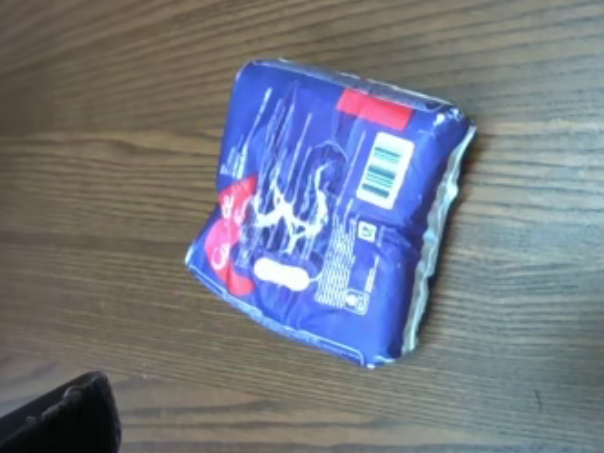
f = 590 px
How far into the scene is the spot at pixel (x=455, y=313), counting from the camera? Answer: 12.3 inches
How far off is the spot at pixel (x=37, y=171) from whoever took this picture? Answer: 18.7 inches
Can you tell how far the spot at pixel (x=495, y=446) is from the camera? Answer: 11.8 inches
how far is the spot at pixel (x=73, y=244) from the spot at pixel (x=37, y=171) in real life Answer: 2.7 inches
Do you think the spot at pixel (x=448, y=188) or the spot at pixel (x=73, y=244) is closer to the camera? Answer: the spot at pixel (x=448, y=188)
